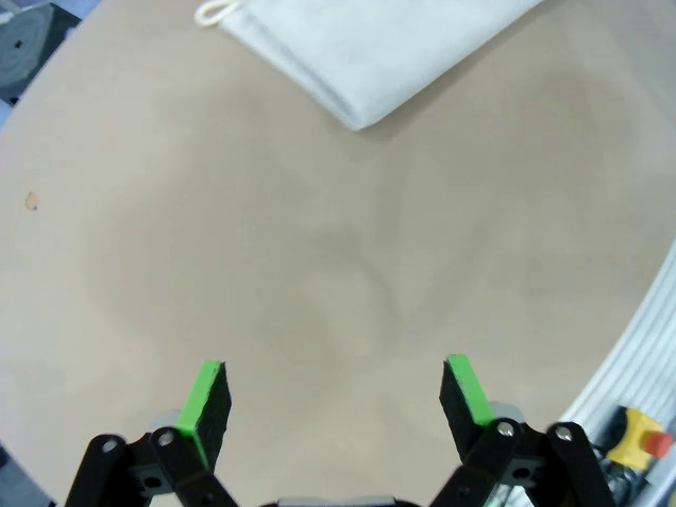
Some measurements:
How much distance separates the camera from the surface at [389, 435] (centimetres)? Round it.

28

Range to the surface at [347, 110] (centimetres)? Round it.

28

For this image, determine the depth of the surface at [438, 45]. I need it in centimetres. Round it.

28

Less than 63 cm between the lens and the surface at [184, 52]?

Yep.

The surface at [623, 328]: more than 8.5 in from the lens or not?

Yep.

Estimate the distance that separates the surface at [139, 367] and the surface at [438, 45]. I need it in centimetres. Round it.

36

